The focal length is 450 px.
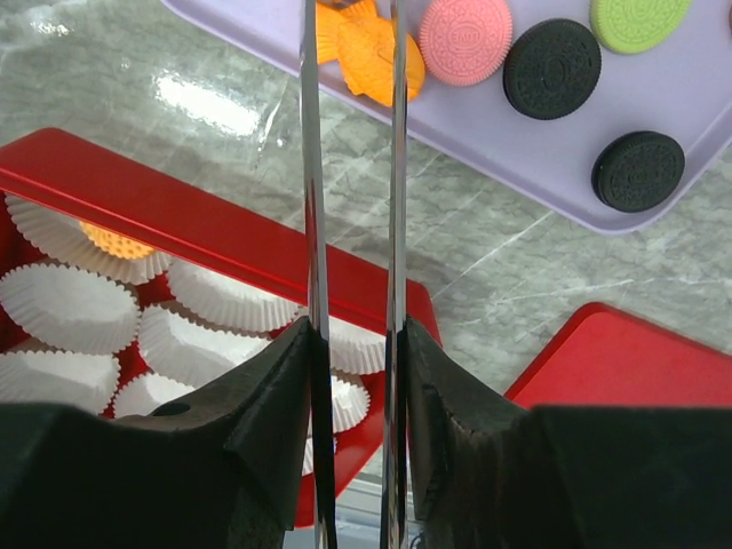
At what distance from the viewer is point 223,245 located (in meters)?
0.22

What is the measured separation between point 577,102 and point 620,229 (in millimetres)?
86

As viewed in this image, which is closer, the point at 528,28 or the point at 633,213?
the point at 528,28

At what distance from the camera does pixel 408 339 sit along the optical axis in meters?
0.12

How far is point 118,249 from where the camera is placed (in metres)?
0.26

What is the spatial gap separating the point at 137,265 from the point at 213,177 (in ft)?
0.22

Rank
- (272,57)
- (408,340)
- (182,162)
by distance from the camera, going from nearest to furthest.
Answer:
(408,340) → (272,57) → (182,162)

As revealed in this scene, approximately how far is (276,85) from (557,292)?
22.1 cm

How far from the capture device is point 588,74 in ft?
0.71

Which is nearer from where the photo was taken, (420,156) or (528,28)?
(528,28)

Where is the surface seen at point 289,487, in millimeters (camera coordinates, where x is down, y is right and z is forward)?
(42, -17, 87)

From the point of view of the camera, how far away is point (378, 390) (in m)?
0.32

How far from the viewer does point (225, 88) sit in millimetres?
228

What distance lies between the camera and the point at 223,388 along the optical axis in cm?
8.7

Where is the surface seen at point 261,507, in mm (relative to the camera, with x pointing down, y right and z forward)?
(38, -18, 72)

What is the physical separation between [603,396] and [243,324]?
290 mm

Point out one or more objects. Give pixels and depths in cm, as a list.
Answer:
- orange fish-shaped cookie (364,52): 20.5 cm
- red box (206,222): 23.3 cm
- lavender tray (538,149): 24.9 cm

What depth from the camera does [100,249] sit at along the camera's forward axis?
10.14 inches
